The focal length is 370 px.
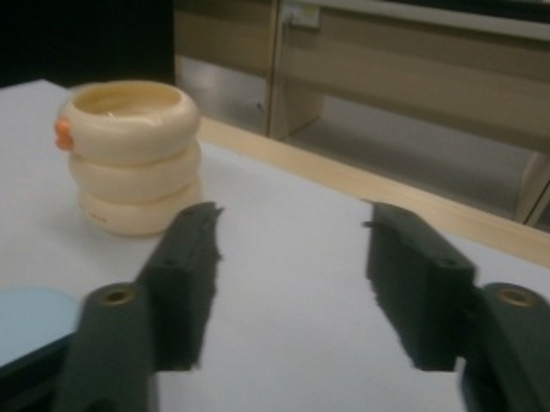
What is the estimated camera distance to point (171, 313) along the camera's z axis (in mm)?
72

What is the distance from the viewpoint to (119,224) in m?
0.281

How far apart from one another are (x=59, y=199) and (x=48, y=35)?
1.198 m

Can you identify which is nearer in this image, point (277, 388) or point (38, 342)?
point (38, 342)

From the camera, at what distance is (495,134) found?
1.457 metres

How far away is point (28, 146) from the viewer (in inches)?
16.21

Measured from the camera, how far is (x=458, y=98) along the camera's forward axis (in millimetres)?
1455

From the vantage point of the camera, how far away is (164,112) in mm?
261

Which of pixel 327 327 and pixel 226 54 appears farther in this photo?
pixel 226 54

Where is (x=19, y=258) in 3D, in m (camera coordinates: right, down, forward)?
(-0.190, 0.039, 0.268)

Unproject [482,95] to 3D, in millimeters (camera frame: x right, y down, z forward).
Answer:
(767, -412, 1409)

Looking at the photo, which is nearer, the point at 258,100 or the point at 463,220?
the point at 463,220

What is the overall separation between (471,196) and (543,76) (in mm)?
608

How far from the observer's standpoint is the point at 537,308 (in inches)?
2.50

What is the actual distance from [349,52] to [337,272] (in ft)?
4.836

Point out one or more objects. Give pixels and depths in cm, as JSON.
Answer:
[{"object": "holder", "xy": [133, 158], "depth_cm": 25.4}]

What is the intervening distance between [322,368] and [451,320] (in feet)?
0.530

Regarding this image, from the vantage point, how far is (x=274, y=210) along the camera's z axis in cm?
34.6
